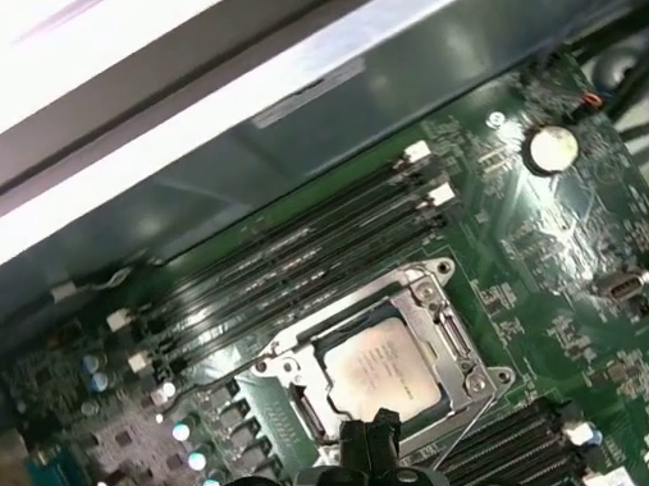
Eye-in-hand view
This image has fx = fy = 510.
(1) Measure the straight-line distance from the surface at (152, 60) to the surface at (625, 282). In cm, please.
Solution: 20.5
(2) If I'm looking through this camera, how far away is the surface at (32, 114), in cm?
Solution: 8.2
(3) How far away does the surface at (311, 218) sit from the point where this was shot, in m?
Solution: 0.229
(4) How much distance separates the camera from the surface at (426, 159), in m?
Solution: 0.222
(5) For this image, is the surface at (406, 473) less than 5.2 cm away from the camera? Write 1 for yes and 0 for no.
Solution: 0
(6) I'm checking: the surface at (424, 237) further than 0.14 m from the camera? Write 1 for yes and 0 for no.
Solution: 1
